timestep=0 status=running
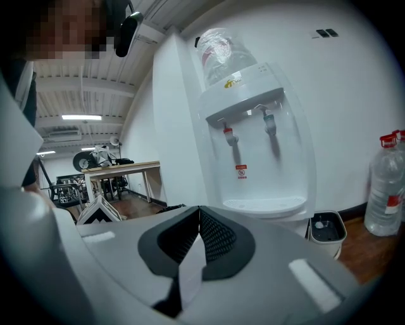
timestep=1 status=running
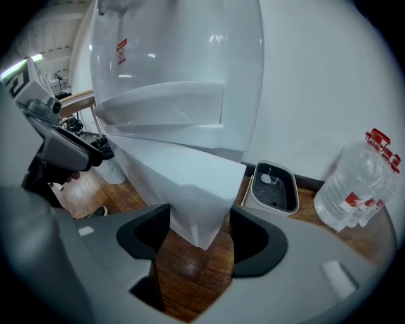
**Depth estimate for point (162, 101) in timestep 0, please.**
Approx. 815 mm

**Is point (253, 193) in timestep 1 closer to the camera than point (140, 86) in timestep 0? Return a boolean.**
True

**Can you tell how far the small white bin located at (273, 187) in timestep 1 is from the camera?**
Approx. 329 mm

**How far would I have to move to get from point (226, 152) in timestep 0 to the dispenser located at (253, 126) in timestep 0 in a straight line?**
Approx. 114 mm

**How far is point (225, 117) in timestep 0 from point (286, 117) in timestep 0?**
Approx. 177 mm

